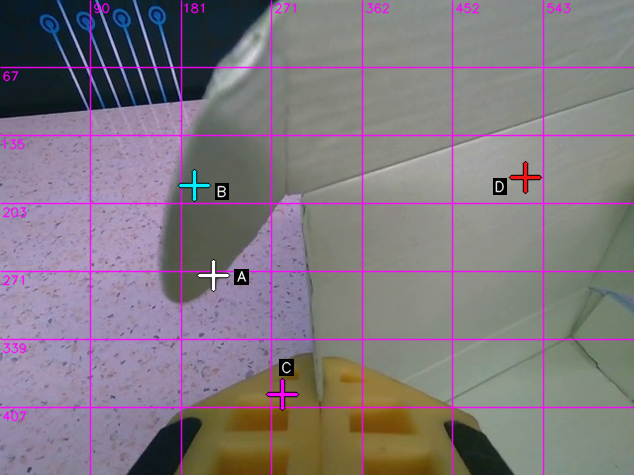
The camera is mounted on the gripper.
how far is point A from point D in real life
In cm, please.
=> 8
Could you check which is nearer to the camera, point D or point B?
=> point B
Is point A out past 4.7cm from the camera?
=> yes
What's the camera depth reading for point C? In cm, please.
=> 7
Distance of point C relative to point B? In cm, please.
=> 4
